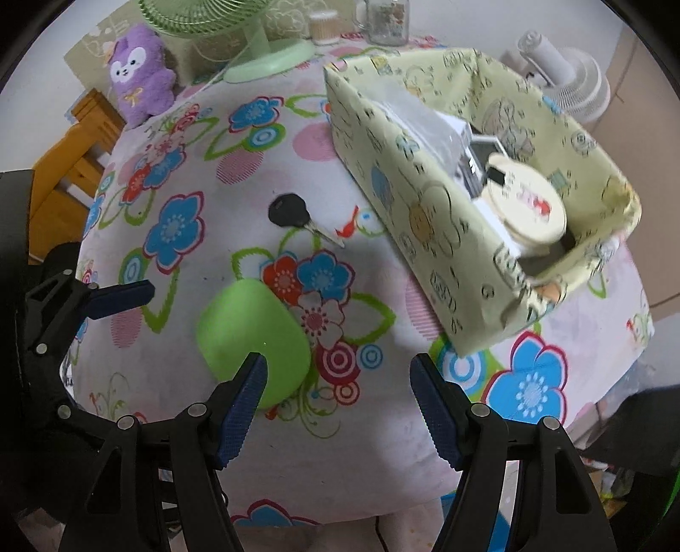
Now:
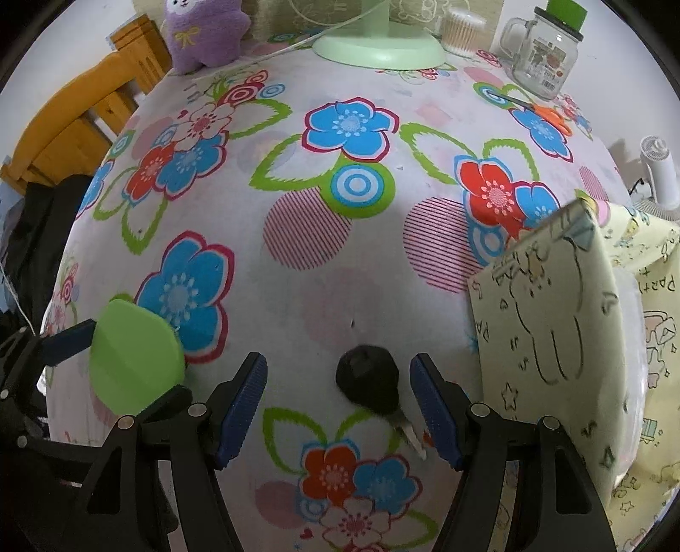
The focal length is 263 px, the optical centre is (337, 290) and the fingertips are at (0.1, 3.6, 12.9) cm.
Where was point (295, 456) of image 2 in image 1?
[256, 275]
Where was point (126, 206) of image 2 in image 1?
[124, 208]
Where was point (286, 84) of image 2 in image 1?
[212, 107]
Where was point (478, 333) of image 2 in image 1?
[354, 170]
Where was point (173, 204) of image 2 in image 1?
[159, 189]
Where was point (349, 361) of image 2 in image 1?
[275, 207]
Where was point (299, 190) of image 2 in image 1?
[233, 151]
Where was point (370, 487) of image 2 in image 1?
[313, 280]
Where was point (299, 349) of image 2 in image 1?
[248, 216]
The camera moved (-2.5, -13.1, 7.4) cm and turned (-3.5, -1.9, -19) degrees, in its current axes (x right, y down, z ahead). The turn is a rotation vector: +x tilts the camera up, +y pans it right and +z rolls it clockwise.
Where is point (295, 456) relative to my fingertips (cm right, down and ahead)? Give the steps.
Same point in image 1: (256, 275)
Lens distortion: too large to triangulate
Estimated depth ~ 12.1 cm
Right of the camera ~ -2.3 cm
Down from the camera ~ 9.0 cm
From the fingertips = (right, down, depth) - fingertips = (-2.3, 9.0, 12.1) - (0.1, 3.6, 12.9) = (-2.4, 5.4, -0.8) cm
Between the fingers? no
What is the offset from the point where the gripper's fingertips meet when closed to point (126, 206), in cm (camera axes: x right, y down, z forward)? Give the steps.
Same point in image 1: (124, 208)
Lens distortion: too large to triangulate
Estimated depth ~ 17.4 cm
Right of the camera ~ -19.6 cm
Down from the camera ~ -7.8 cm
From the fingertips = (right, down, depth) - fingertips = (-19.6, -7.8, 17.4) - (0.1, 3.6, 12.9) = (-19.7, -11.4, 4.5) cm
Between the fingers? no
